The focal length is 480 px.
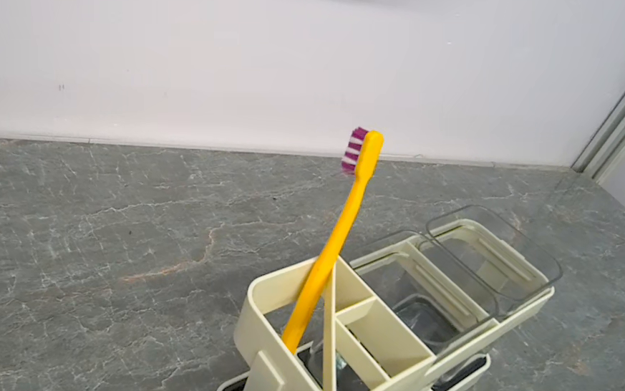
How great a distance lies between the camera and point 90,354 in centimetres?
30.6

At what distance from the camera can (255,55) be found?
0.557 meters

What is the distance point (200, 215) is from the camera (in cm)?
45.8

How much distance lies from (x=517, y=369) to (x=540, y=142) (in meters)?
0.453

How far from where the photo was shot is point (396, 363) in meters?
0.271

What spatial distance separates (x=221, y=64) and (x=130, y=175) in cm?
16.0

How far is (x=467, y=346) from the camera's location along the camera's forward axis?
0.295 m

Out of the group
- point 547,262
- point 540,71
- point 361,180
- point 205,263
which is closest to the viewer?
point 361,180

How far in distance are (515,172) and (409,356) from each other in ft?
1.800

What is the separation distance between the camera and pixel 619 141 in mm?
827

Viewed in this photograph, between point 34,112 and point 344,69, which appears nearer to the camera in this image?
point 34,112

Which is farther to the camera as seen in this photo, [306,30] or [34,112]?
[306,30]

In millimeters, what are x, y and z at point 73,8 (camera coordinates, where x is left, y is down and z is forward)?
(236, -172, 454)

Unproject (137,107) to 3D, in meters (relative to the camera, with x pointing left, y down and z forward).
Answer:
(0.200, -0.094, 0.531)

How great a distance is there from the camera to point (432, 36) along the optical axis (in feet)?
2.088

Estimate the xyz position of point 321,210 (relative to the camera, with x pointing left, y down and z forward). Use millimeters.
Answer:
(-5, 16, 532)

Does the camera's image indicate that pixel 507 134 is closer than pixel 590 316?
No

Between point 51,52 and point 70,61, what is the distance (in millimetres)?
20

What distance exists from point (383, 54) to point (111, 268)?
16.10 inches

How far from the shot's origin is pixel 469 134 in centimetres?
74.9

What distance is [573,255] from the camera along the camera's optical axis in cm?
62.1

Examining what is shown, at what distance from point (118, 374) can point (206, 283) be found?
0.359ft

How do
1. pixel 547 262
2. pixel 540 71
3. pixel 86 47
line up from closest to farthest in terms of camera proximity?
pixel 86 47
pixel 547 262
pixel 540 71
